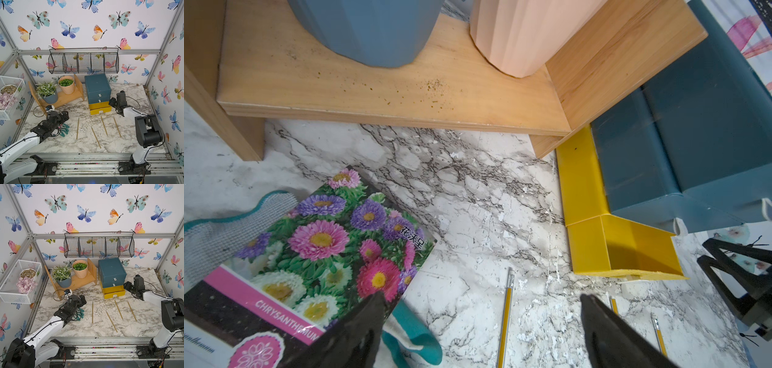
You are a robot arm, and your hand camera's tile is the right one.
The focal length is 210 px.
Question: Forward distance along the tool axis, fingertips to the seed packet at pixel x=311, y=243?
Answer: 6.5 centimetres

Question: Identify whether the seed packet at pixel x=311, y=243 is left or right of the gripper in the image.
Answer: left

